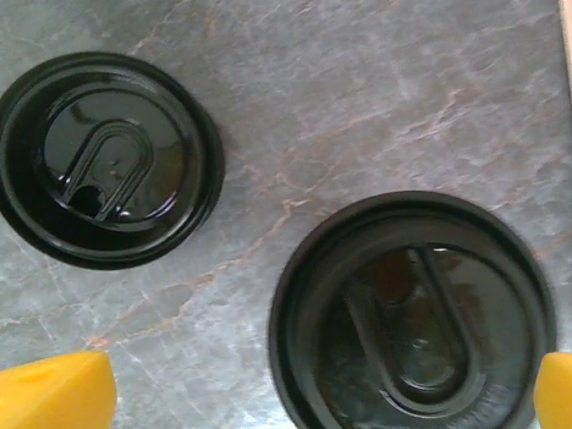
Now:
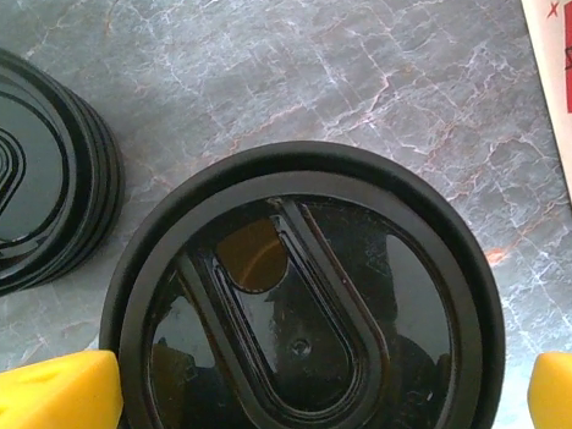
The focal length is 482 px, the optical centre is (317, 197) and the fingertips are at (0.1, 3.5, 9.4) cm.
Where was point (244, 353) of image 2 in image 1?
[382, 347]
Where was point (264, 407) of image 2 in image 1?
[394, 384]
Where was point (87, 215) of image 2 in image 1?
[204, 204]
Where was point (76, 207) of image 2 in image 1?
[199, 197]
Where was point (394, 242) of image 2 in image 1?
[493, 279]
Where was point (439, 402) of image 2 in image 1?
[514, 393]
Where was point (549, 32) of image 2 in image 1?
out of view
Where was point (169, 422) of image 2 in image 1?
[329, 388]
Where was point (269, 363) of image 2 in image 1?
[398, 354]
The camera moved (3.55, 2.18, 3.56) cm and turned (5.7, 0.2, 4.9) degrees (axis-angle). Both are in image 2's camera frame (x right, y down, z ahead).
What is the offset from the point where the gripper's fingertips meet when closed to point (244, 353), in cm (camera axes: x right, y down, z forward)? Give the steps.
In image 1: (382, 347)
Lens distortion: small
With the camera's turn undone = (382, 347) rotated by (-5.7, -0.2, -4.9) degrees = (398, 395)
Disparity in x = 398 - 244 = 154 px
Pixels from centre = 398 - 317 = 81 px
Depth = (focal length * move right - pixels from centre * move ahead) / disparity = (482 * 3.55 - 81 * 3.56) / 154 = (1711.1 - 288.36) / 154 = 1422.74 / 154 = 9.2 cm
Right of the camera = (x - centre x) * depth / focal length = (244 - 317) * 9.2 / 482 = -1.4 cm
Down from the camera = (y - centre y) * depth / focal length = (353 - 197) * 9.2 / 482 = 3.0 cm
From the fingertips = (right, down, depth) - fingertips = (-1.4, 3.0, 9.2) - (0.1, 3.5, 9.4) = (-1.5, -0.5, -0.2) cm
Would closing now pinch that exact spot? yes
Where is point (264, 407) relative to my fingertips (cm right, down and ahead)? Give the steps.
In image 1: (394, 384)
Lens distortion: small
With the camera's turn undone = (394, 384) rotated by (-5.7, -0.2, -4.9) degrees = (414, 434)
Disparity in x = 414 - 264 = 150 px
Pixels from centre = 414 - 317 = 97 px
Depth = (focal length * move right - pixels from centre * move ahead) / disparity = (482 * 3.55 - 97 * 3.56) / 150 = (1711.1 - 345.32) / 150 = 1365.78 / 150 = 9.1 cm
Right of the camera = (x - centre x) * depth / focal length = (264 - 317) * 9.1 / 482 = -1.0 cm
Down from the camera = (y - centre y) * depth / focal length = (407 - 197) * 9.1 / 482 = 4.0 cm
From the fingertips = (right, down, depth) - fingertips = (-1.0, 4.0, 9.1) - (0.1, 3.5, 9.4) = (-1.1, 0.5, -0.3) cm
Would closing now pinch that exact spot? yes
